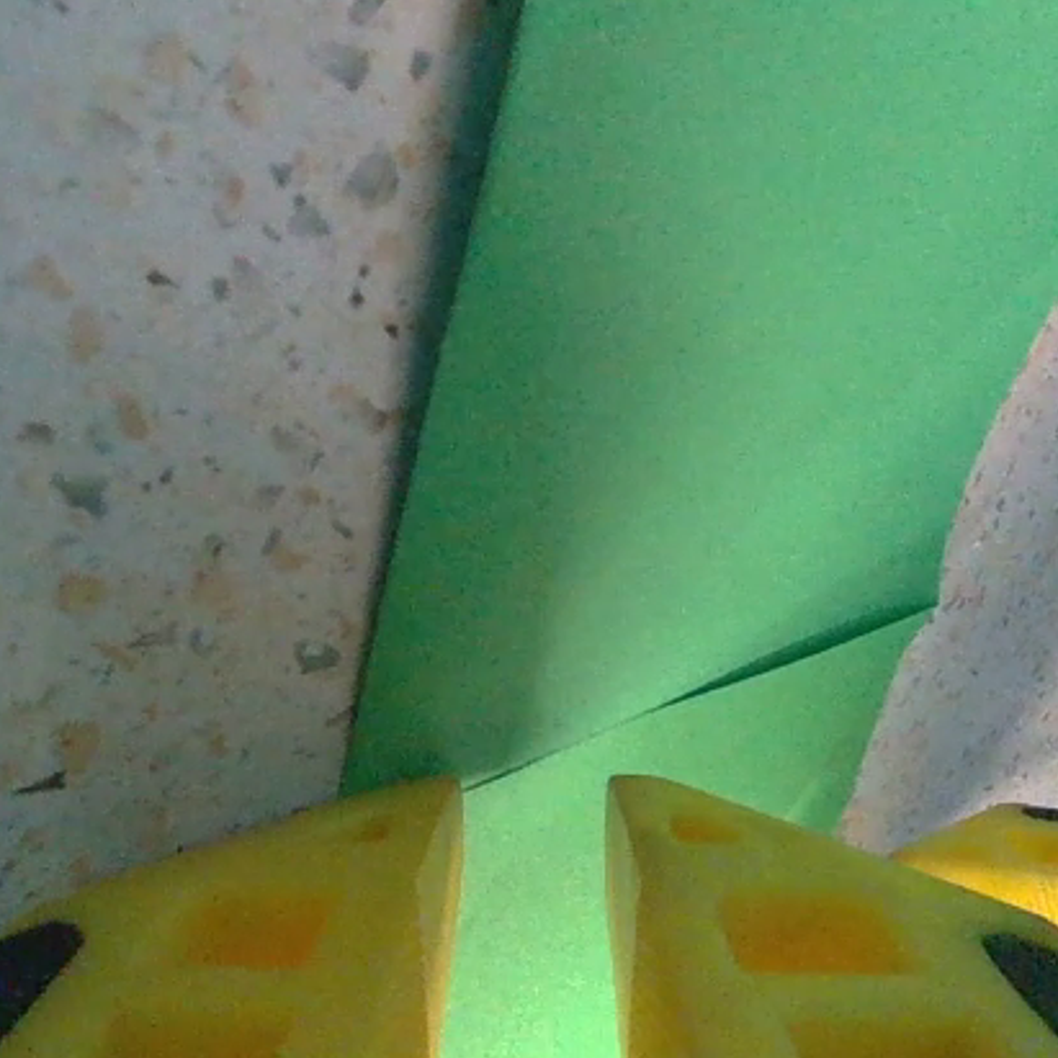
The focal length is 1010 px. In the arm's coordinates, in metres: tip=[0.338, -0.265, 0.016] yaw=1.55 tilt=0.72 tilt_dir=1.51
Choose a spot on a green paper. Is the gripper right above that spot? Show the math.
Green paper: pixel (835, 99)
Where the gripper would land: (492, 796)
Offset right in the image ≈ 0.040 m
Offset up in the image ≈ 0.060 m
Image right, in the arm's axes = (cos(yaw), sin(yaw)) = (cos(1.55), sin(1.55)) = (0.021, 1.000)
Image up, in the arm's axes = (-sin(yaw), cos(yaw)) = (-1.000, 0.021)
Move = offset right × image right + offset up × image up = 0.040 × (0.021, 1.000) + 0.060 × (-1.000, 0.021) = (-0.059, 0.041) m
New position = tip + move = (0.338, -0.265) + (-0.059, 0.041) = (0.279, -0.224) m
Distance to move = √((-0.059)² + 0.041²) = 0.072 m
Lined up (within 0.02 m)? 0.072 ≥ 0.02, so no
